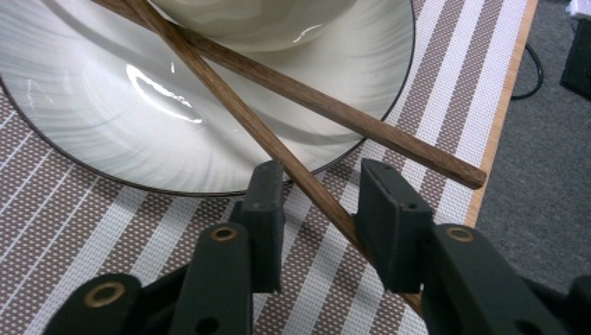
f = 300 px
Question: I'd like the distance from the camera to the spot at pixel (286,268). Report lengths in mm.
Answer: About 132 millimetres from the camera.

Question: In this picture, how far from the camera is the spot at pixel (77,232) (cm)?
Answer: Depth: 12.8 centimetres.

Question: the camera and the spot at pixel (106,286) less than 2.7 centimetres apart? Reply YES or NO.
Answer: NO

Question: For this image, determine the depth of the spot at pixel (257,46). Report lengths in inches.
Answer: About 4.9 inches.

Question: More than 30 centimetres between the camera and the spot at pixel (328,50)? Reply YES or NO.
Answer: NO

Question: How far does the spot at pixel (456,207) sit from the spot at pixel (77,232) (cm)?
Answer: Approximately 17.3 centimetres.

